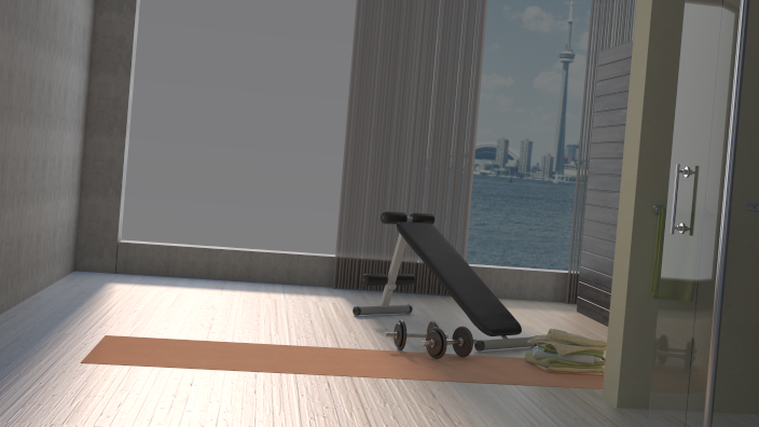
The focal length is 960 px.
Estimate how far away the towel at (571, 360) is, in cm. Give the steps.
Edge pixels: (525, 354), (603, 364)
Actual size ≈ 44.8 cm
Size in the image = √((603 − 525)² + (364 − 354)²) = 79 px
Distance = focal length × actual size / size in the image = 960 × 44.8 / 79 = 544.4 cm
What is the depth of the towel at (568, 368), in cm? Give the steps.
Edge pixels: (540, 367), (604, 370)
Actual size ≈ 36.2 cm
Size in the image = √((604 − 540)² + (370 − 367)²) = 64 px
Distance = focal length × actual size / size in the image = 960 × 36.2 / 64 = 543.0 cm
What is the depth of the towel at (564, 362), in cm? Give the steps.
Edge pixels: (524, 356), (603, 367)
Actual size ≈ 44.9 cm
Size in the image = √((603 − 524)² + (367 − 356)²) = 80 px
Distance = focal length × actual size / size in the image = 960 × 44.9 / 80 = 538.8 cm
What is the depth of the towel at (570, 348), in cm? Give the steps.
Edge pixels: (536, 343), (605, 351)
Actual size ≈ 39.5 cm
Size in the image = √((605 − 536)² + (351 − 343)²) = 69 px
Distance = focal length × actual size / size in the image = 960 × 39.5 / 69 = 549.6 cm
